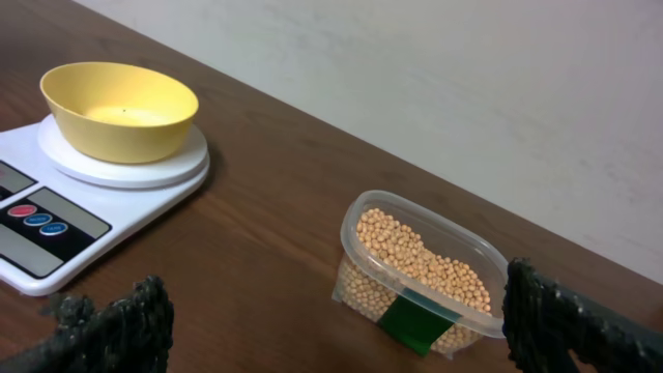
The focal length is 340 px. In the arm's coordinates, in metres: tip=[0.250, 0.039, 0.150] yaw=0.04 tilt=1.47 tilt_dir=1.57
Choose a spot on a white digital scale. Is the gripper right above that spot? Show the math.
White digital scale: pixel (79, 201)
Going straight down, the gripper lands: below the image
Offset right in the image ≈ -0.161 m
Offset up in the image ≈ 0.153 m
Image right, in the arm's axes = (cos(yaw), sin(yaw)) = (cos(0.04), sin(0.04)) = (0.999, 0.040)
Image up, in the arm's axes = (-sin(yaw), cos(yaw)) = (-0.040, 0.999)
Move = offset right * image right + offset up * image up = -0.161 * (0.999, 0.040) + 0.153 * (-0.040, 0.999) = (-0.167, 0.146) m
New position = tip + move = (0.250, 0.039) + (-0.167, 0.146) = (0.083, 0.185) m
Length of the move = sqrt((-0.167)^2 + 0.146^2) = 0.222 m
Lined up (within 0.02 m)? 0.222 >= 0.02, so no
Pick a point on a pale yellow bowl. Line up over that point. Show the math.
Pale yellow bowl: pixel (122, 108)
Going straight down, the gripper lands: below the image
Offset right in the image ≈ -0.188 m
Offset up in the image ≈ 0.265 m
Image right, in the arm's axes = (cos(yaw), sin(yaw)) = (cos(0.04), sin(0.04)) = (0.999, 0.040)
Image up, in the arm's axes = (-sin(yaw), cos(yaw)) = (-0.040, 0.999)
Move = offset right * image right + offset up * image up = -0.188 * (0.999, 0.040) + 0.265 * (-0.040, 0.999) = (-0.198, 0.257) m
New position = tip + move = (0.250, 0.039) + (-0.198, 0.257) = (0.052, 0.296) m
Length of the move = sqrt((-0.198)^2 + 0.257^2) = 0.324 m
Lined up already (within 0.02 m)? 0.324 >= 0.02, so no
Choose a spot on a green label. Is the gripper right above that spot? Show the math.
Green label: pixel (410, 322)
Going straight down, the gripper lands: below the image
Offset right in the image ≈ 0.113 m
Offset up in the image ≈ 0.110 m
Image right, in the arm's axes = (cos(yaw), sin(yaw)) = (cos(0.04), sin(0.04)) = (0.999, 0.040)
Image up, in the arm's axes = (-sin(yaw), cos(yaw)) = (-0.040, 0.999)
Move = offset right * image right + offset up * image up = 0.113 * (0.999, 0.040) + 0.110 * (-0.040, 0.999) = (0.108, 0.114) m
New position = tip + move = (0.250, 0.039) + (0.108, 0.114) = (0.358, 0.153) m
Length of the move = sqrt(0.108^2 + 0.114^2) = 0.157 m
Lined up (within 0.02 m)? 0.157 >= 0.02, so no
